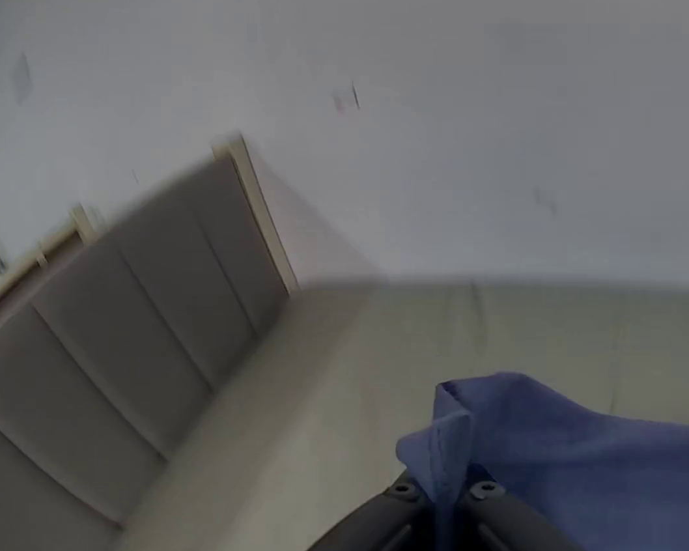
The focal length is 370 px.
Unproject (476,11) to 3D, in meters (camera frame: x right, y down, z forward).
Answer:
(0.167, -0.407, 0.449)

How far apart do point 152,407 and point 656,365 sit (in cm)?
77.9

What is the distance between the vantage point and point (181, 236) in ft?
2.07

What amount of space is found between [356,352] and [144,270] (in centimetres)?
38.0

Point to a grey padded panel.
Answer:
(87, 390)

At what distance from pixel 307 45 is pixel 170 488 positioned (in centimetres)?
76.1

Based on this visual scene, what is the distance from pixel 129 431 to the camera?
0.50 metres

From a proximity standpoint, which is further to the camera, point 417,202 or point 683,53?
point 417,202

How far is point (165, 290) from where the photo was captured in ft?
1.95

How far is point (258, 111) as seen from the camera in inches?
27.86

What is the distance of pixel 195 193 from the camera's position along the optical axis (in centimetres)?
66.1

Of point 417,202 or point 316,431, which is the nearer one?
point 316,431

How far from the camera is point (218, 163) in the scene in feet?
2.35

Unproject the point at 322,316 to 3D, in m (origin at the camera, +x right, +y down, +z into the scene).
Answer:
(-0.045, 0.082, 0.747)

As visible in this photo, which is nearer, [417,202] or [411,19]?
[411,19]

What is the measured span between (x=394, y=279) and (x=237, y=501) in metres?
0.52

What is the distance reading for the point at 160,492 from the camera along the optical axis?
0.49 meters

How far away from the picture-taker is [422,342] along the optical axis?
58.2cm
